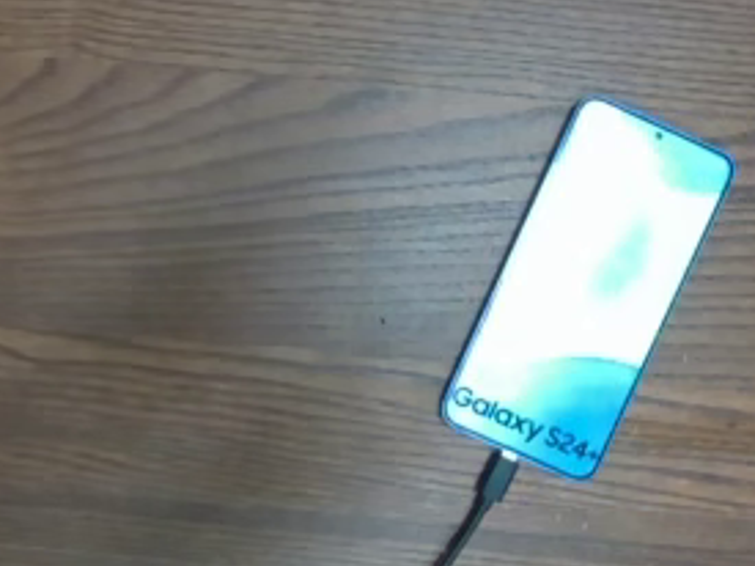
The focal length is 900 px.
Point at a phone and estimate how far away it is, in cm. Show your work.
Pixel: (627, 201)
Edge pixels: (511, 451), (661, 124)
Size in pixels = √((661 − 511)² + (451 − 124)²) = 360 px
True size ≈ 15.7 cm
Depth = focal length × true size / size in pixels = 900 × 15.7 / 360 = 39.2 cm
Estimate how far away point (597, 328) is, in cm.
39.3
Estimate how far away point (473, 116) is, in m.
0.396
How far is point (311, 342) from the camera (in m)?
0.401
